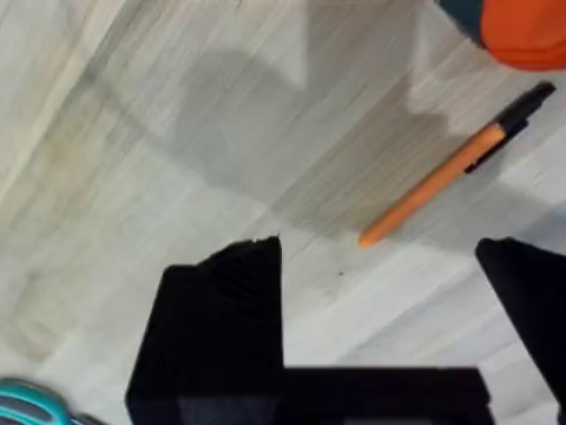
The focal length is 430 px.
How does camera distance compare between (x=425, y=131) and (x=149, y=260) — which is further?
(x=149, y=260)

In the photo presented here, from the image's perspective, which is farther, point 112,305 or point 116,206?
point 112,305

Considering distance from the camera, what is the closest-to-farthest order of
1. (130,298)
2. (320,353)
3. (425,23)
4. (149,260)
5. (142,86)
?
1. (425,23)
2. (142,86)
3. (149,260)
4. (130,298)
5. (320,353)

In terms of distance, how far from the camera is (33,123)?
264 millimetres

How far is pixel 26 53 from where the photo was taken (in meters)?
0.243

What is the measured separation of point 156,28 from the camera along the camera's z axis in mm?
233

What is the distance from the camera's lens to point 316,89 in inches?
9.74

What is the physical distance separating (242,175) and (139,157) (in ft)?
0.216

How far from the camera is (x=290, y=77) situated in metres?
0.244

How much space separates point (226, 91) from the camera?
250 millimetres

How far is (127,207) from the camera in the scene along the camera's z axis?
293mm

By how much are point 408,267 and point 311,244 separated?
0.073 m

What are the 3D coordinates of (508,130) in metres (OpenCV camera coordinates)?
(0.130, -0.047, 0.248)

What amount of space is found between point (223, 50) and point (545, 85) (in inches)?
7.08

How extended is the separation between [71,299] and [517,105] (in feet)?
1.118

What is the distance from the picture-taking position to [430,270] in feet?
1.023

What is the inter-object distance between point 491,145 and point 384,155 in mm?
61

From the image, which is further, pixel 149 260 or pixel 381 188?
pixel 149 260

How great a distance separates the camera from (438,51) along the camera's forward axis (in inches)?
9.23

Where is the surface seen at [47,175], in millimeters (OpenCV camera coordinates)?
(-155, -24, 282)

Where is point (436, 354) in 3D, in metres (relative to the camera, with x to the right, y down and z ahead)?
(0.128, 0.119, 0.357)

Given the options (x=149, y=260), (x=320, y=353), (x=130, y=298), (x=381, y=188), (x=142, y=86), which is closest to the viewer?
(x=142, y=86)

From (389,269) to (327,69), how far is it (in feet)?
0.495
